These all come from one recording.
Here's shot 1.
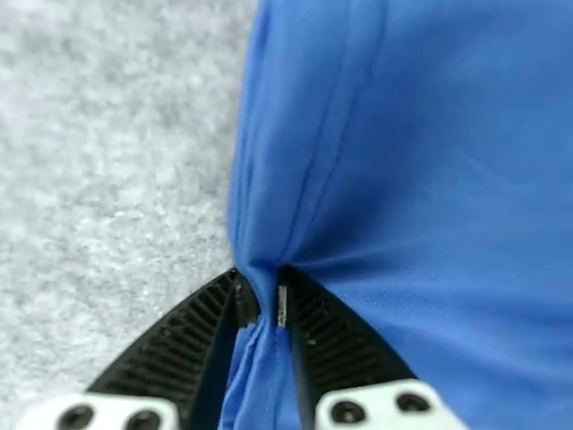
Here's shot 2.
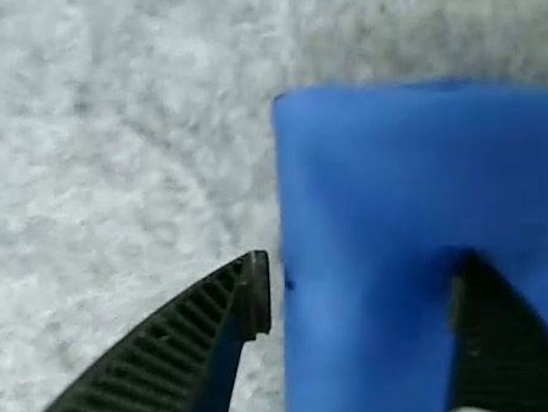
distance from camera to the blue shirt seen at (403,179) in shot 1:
0.10 m
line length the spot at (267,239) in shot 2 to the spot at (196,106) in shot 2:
0.04 m
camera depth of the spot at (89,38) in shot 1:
0.07 m
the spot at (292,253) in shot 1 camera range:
0.11 m
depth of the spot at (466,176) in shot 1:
0.10 m
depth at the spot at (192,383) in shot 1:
0.08 m
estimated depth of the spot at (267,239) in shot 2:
0.14 m
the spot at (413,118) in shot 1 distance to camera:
0.09 m
